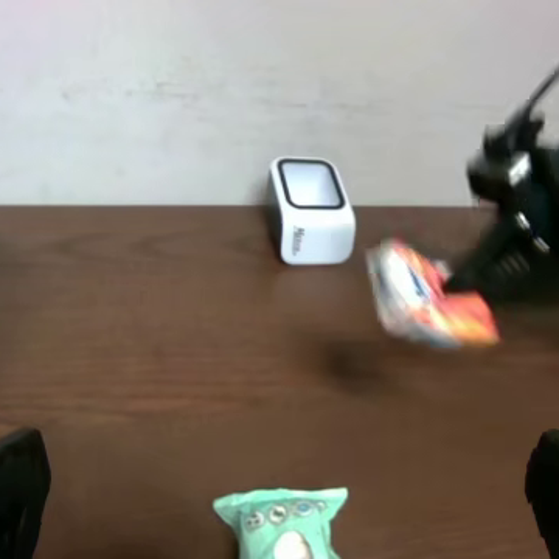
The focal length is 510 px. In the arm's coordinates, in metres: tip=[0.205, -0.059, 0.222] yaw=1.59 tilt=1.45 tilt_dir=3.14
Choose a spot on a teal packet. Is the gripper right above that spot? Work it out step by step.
Teal packet: at (278, 519)
Where the gripper would land: below the image
Gap right in the image ~ 0.029 m
Gap up in the image ~ 0.115 m
Image right, in the arm's axes = (cos(yaw), sin(yaw)) = (cos(1.59), sin(1.59)) = (-0.019, 1.000)
Image up, in the arm's axes = (-sin(yaw), cos(yaw)) = (-1.000, -0.019)
Move = gap right * image right + gap up * image up = 0.029 * (-0.019, 1.000) + 0.115 * (-1.000, -0.019) = (-0.116, 0.027) m
New position = tip + move = (0.205, -0.059) + (-0.116, 0.027) = (0.089, -0.032) m
Length of the move = sqrt((-0.116)**2 + 0.027**2) = 0.119 m
Lined up (within 0.02 m)? 0.119 >= 0.02, so no
